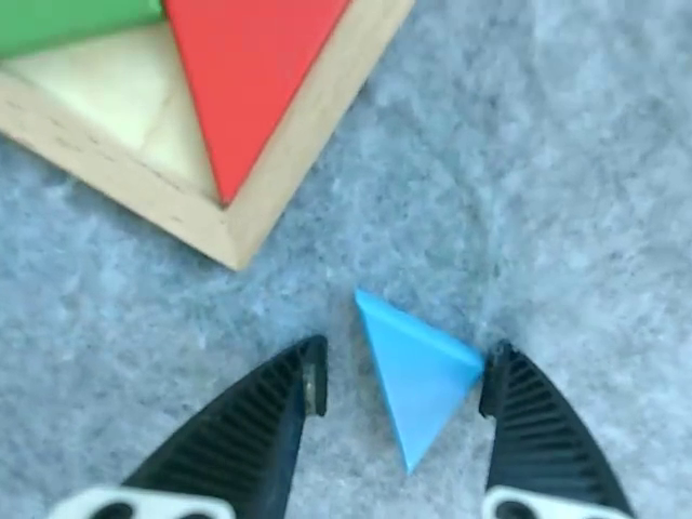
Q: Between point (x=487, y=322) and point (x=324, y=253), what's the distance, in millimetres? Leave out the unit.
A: 41
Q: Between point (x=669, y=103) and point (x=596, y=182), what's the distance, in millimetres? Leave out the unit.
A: 21
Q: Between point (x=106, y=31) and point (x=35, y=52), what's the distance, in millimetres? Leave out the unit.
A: 14
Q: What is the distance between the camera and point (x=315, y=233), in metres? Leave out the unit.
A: 0.107
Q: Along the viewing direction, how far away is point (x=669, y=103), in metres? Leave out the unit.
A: 0.100
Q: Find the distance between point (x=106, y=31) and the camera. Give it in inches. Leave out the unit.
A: 3.4
